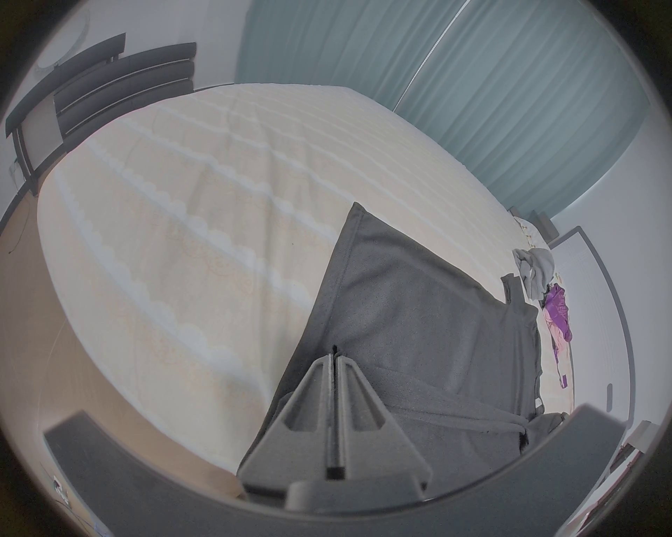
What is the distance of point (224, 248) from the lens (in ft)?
0.464

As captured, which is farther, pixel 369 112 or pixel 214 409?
pixel 369 112

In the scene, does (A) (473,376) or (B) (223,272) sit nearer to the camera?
(B) (223,272)

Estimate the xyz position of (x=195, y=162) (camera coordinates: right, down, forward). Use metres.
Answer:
(-0.169, -0.128, 0.167)

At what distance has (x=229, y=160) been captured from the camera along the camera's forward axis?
0.615 ft

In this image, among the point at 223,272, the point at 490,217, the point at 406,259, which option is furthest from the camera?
the point at 490,217

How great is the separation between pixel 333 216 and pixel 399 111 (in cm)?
146.8

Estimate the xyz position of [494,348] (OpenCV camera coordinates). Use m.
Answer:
(0.239, 0.120, 0.203)

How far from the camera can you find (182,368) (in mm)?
92

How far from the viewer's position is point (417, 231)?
0.867 ft

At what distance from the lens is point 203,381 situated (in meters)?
0.094

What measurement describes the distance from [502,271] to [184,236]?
60.6 cm

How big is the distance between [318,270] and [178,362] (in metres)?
0.136

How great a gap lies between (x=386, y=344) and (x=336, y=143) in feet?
1.139

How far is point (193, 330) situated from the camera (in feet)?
0.348

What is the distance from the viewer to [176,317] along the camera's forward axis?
10.4 centimetres

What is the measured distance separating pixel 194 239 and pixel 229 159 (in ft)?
0.417

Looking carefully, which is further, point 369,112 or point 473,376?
point 369,112

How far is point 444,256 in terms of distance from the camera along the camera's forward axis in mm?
266

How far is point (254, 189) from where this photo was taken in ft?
0.598

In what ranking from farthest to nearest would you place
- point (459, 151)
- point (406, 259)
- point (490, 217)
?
1. point (459, 151)
2. point (490, 217)
3. point (406, 259)

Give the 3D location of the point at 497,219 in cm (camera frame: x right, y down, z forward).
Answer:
(69.2, -20.8, 59.8)
